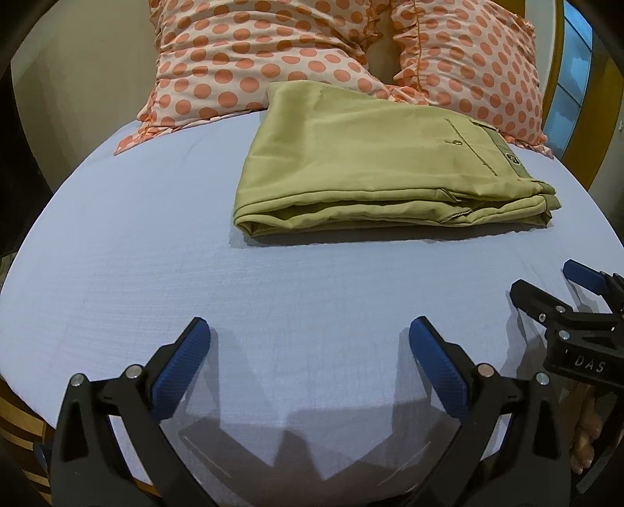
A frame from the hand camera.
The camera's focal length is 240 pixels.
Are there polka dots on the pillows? Yes, orange ones.
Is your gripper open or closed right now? My gripper is open, with a gap between its two blue-padded fingers.
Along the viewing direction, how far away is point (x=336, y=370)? approx. 10.6 centimetres
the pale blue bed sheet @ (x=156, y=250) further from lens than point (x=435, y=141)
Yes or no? no
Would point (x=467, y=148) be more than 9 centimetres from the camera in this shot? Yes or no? yes
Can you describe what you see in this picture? A folded olive-green garment lies on a pale bluish-white sheet in front of two orange polka-dot pillows, with black gripper fingers with blue pads in the foreground and another similar gripper at the right edge.
